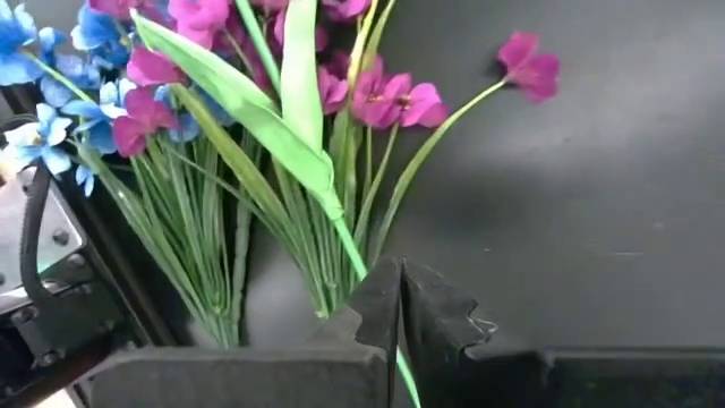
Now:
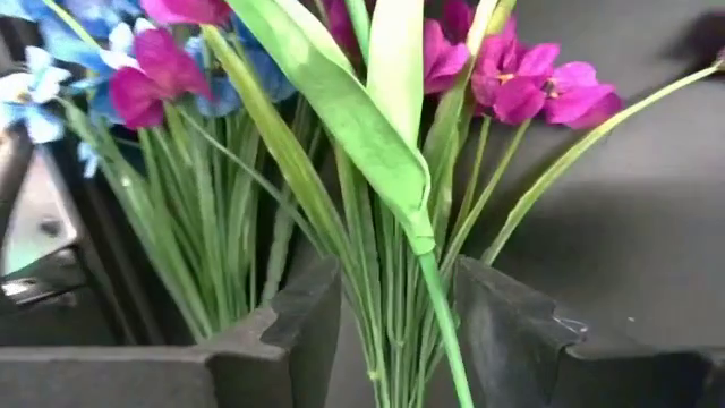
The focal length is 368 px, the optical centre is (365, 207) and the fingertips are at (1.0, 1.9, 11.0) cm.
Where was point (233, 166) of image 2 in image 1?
[201, 175]
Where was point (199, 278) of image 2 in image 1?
[184, 261]
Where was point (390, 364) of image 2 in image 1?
[330, 302]
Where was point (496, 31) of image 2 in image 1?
[367, 68]
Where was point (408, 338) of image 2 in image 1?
[339, 280]
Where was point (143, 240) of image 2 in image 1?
[141, 237]
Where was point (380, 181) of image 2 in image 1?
[299, 175]
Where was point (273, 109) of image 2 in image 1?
[225, 133]
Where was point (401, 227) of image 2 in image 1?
[319, 203]
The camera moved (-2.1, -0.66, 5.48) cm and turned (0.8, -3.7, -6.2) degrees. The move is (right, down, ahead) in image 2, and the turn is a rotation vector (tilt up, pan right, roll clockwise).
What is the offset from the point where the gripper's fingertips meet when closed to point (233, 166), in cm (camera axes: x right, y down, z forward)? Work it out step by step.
Same point in image 1: (201, 175)
Lens distortion: small
With the camera's turn undone = (201, 175) rotated by (-0.8, 3.7, 6.2) degrees = (233, 165)
Disparity in y = 165 − 166 = -1 px, too small to triangulate
Depth by eye ≈ 13.9 cm
Right of the camera = (x − centre x) × depth ÷ focal length = (233 − 365) × 13.9 ÷ 368 = -5.0 cm
Down from the camera = (y − centre y) × depth ÷ focal length = (166 − 207) × 13.9 ÷ 368 = -1.5 cm
From the fingertips = (right, down, depth) − fingertips = (-5.0, -1.5, 13.9) − (1.0, 1.9, 11.0) = (-6.0, -3.4, 2.9) cm
Between the fingers? no
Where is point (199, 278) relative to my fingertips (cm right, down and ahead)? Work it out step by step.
Same point in image 1: (184, 261)
Lens distortion: small
With the camera's turn undone = (184, 261) rotated by (-0.8, 3.7, 6.2) degrees = (207, 247)
Disparity in y = 247 − 278 = -31 px
Pixels from centre = 247 − 207 = 40 px
Depth = (focal length × move down − pixels from centre × move ahead) ÷ disparity = (368 × (-0.66) − 40 × 5.48) ÷ (-31) = (-242.88 − 219.2) ÷ (-31) = -462.08 ÷ (-31) = 14.9 cm
Right of the camera = (x − centre x) × depth ÷ focal length = (199 − 365) × 14.9 ÷ 368 = -6.7 cm
Down from the camera = (y − centre y) × depth ÷ focal length = (278 − 207) × 14.9 ÷ 368 = 2.9 cm
From the fingertips = (right, down, depth) − fingertips = (-6.7, 2.9, 14.9) − (1.0, 1.9, 11.0) = (-7.7, 1.0, 3.9) cm
Between the fingers? no
